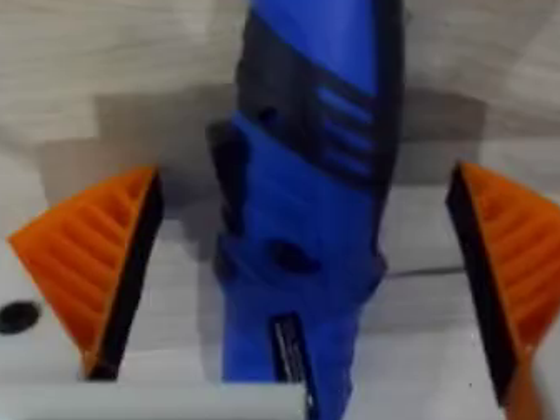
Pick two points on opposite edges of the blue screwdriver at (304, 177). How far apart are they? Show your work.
Real span: about 5.0 cm
Endpoints: (216, 171), (390, 184)
Span in pixels = sqrt((390 - 216)^2 + (184 - 171)^2) = 174 px
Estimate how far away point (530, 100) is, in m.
0.20
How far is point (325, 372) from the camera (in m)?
0.21
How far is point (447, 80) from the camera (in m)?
0.20
